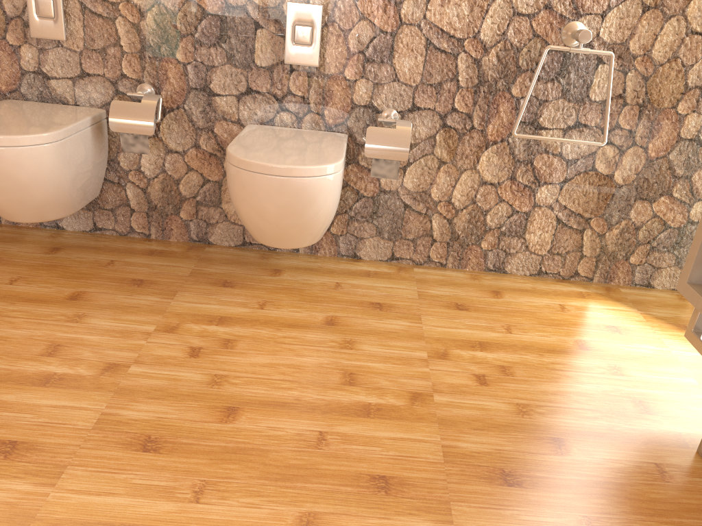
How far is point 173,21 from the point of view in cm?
208

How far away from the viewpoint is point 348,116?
220 cm

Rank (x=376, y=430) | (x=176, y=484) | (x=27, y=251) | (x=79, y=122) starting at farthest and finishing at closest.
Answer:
(x=27, y=251)
(x=79, y=122)
(x=376, y=430)
(x=176, y=484)

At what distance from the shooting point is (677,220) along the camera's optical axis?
7.63 feet

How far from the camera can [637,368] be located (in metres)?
1.90

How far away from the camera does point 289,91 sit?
2.17m

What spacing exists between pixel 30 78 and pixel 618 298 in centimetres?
233

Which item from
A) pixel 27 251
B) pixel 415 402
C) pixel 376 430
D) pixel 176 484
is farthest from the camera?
pixel 27 251

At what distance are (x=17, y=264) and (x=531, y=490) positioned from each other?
6.02 ft

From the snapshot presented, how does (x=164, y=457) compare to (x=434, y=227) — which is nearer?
(x=164, y=457)

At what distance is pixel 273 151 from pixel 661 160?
4.67ft

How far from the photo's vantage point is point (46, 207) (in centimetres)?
199

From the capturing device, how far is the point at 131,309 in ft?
6.34

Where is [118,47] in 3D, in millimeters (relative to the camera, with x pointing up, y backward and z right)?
(752, -2121, -812)

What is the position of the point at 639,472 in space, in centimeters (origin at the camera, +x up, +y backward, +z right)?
(-51, -147, 70)

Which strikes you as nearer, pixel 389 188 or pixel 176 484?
pixel 176 484

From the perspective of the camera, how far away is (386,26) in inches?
81.4

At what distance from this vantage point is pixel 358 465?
1.40m

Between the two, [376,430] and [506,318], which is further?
[506,318]

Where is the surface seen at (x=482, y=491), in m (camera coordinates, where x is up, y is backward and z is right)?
(-0.51, -1.36, 0.30)

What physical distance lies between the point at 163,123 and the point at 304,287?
79 centimetres

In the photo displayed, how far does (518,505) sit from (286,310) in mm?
977

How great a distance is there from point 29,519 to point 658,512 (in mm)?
1325
